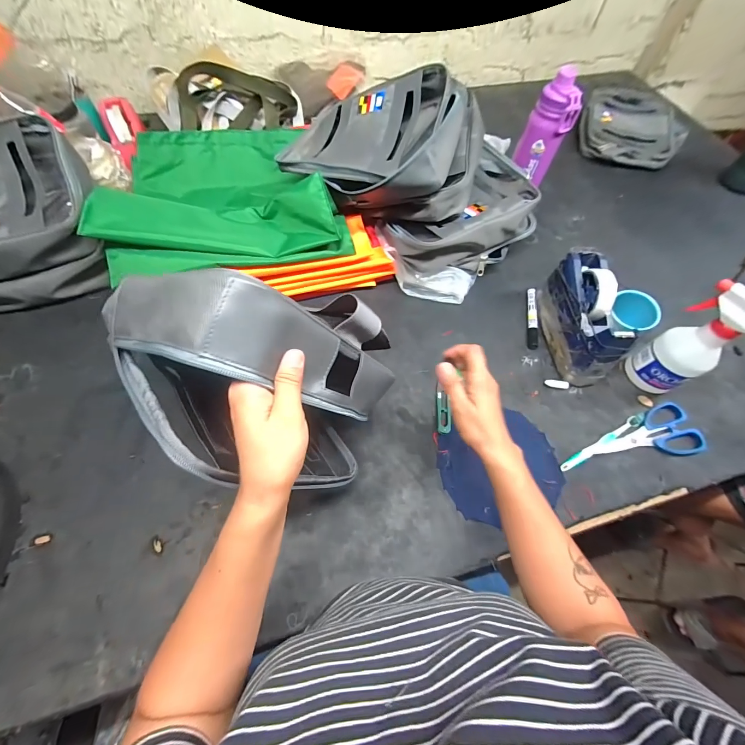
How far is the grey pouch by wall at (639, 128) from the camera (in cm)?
89.6
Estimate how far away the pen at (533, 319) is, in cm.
60.8
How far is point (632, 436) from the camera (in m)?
0.490
